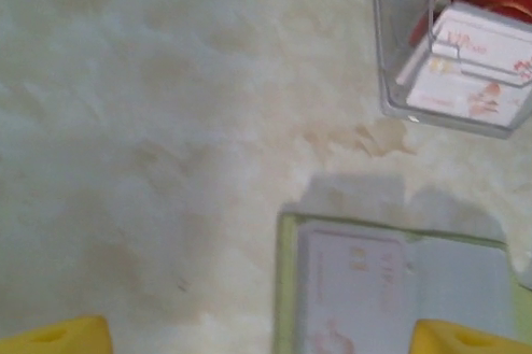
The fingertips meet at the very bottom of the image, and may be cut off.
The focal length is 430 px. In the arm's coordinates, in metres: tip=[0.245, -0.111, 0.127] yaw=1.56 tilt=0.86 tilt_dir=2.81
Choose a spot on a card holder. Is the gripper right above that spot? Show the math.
Card holder: pixel (393, 336)
Going straight down, the gripper lands at: (173, 336)
Error right in the image ≈ 0.110 m
Error up in the image ≈ 0.000 m
Image right, in the arm's axes = (cos(yaw), sin(yaw)) = (cos(1.56), sin(1.56)) = (0.011, 1.000)
Image up, in the arm's axes = (-sin(yaw), cos(yaw)) = (-1.000, 0.011)
Move = error right * image right + error up * image up = 0.110 * (0.011, 1.000) + 0.000 * (-1.000, 0.011) = (0.001, 0.110) m
Target = tip + move = (0.245, -0.111) + (0.001, 0.110) = (0.246, -0.001) m
Length of the move = sqrt(0.001^2 + 0.110^2) = 0.110 m
Lined up (within 0.02 m)? 0.110 >= 0.02, so no
